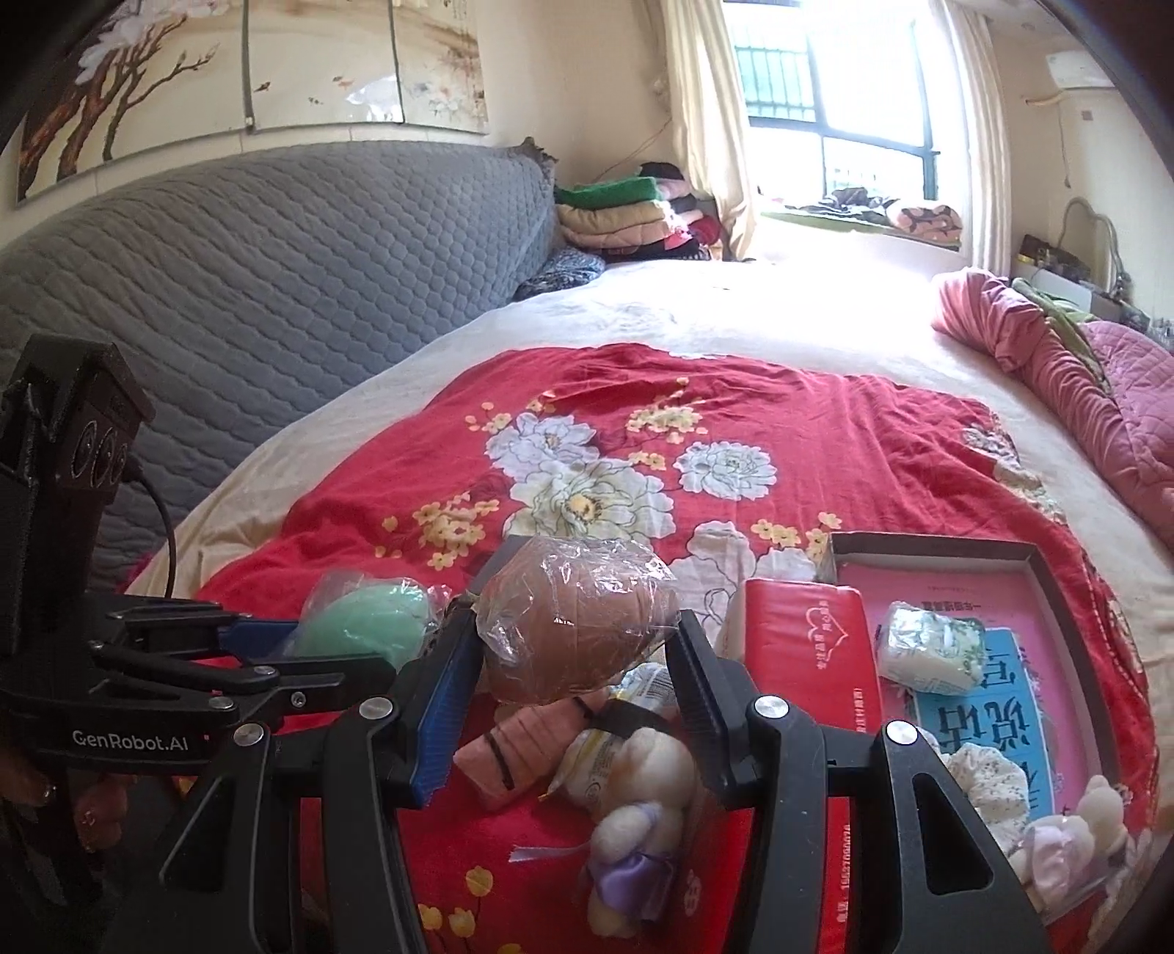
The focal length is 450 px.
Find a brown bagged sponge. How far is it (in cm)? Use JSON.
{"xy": [573, 630], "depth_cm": 9.5}
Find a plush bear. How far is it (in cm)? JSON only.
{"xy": [637, 791], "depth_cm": 16.0}
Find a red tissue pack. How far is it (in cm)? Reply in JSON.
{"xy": [808, 660], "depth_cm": 16.9}
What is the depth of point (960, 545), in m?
0.270
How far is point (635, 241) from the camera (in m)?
1.651
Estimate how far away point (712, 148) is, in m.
1.882
